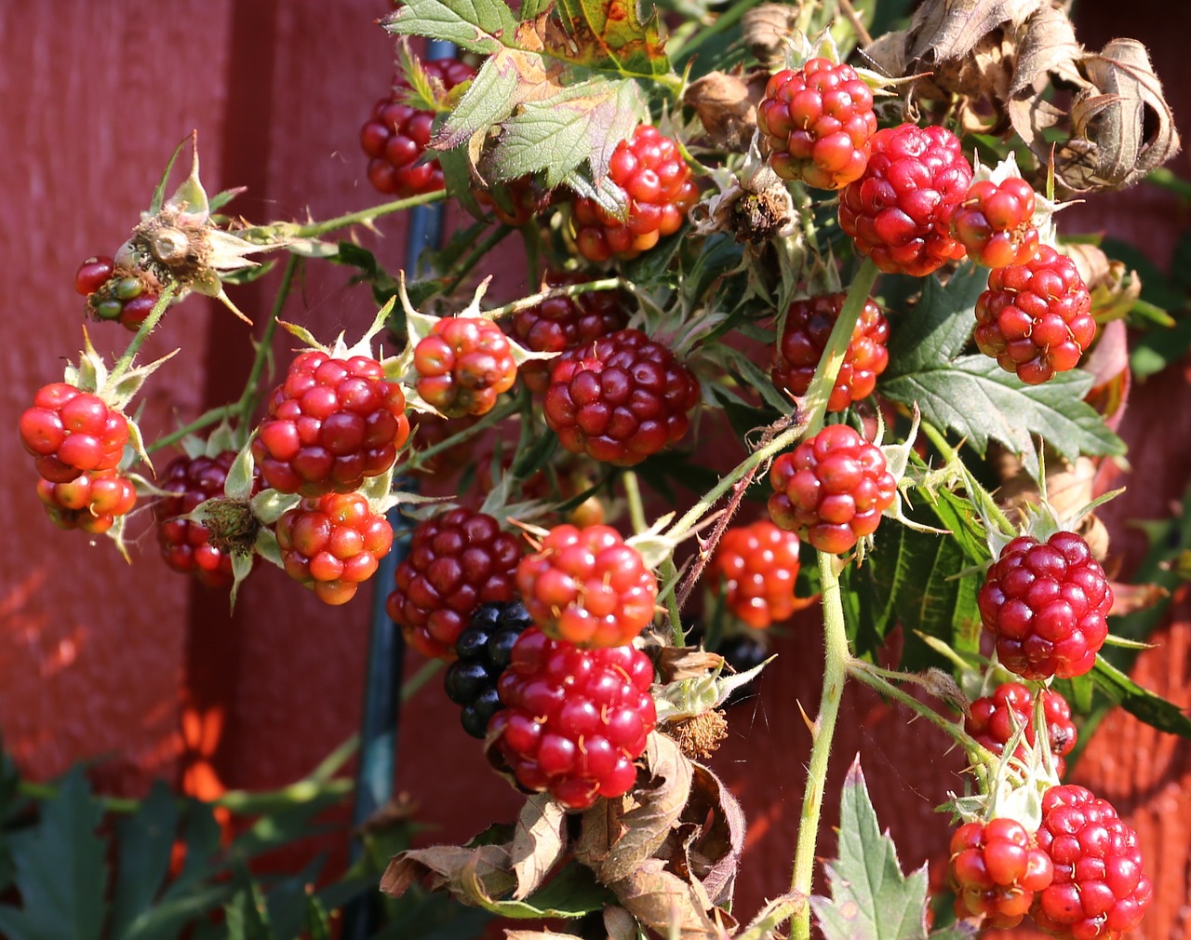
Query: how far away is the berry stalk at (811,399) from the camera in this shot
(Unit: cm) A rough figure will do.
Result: 20 cm
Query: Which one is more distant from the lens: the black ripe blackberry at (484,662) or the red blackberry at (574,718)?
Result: the black ripe blackberry
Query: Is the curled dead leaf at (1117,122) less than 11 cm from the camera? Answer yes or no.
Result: no
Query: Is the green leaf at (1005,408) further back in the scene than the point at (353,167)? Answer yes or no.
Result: no
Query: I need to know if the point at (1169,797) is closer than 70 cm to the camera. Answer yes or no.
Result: yes
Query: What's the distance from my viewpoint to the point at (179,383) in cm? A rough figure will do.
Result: 33 cm
